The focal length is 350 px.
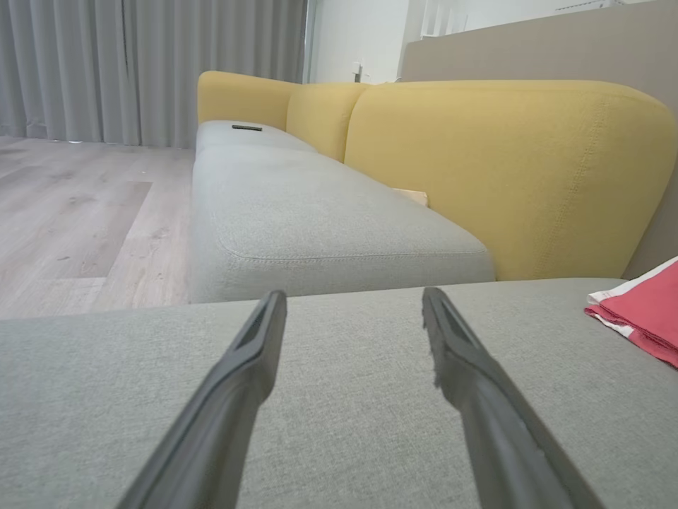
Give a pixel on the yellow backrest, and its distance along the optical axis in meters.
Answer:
[507, 170], 0.727 meters

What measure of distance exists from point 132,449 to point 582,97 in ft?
2.634

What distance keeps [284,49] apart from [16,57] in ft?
6.968

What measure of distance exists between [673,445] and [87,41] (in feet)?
12.745

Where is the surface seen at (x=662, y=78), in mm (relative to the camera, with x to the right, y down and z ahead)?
(708, -389, 713)

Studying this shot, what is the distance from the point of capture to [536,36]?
101.5cm

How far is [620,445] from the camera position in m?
0.196

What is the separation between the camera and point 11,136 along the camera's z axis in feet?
9.346

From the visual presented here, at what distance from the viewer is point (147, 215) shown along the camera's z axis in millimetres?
1559

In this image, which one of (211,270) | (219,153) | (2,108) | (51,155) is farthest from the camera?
(2,108)

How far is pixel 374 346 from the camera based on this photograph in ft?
0.876

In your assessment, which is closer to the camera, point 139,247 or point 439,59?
point 139,247

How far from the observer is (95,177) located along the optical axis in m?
2.030

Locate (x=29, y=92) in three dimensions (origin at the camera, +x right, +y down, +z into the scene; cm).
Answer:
(-248.8, -130.0, 279.0)

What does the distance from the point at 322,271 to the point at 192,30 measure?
3371 millimetres

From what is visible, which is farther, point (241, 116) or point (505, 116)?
point (241, 116)

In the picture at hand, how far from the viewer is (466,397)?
74 millimetres

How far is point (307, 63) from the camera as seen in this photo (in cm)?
326.5
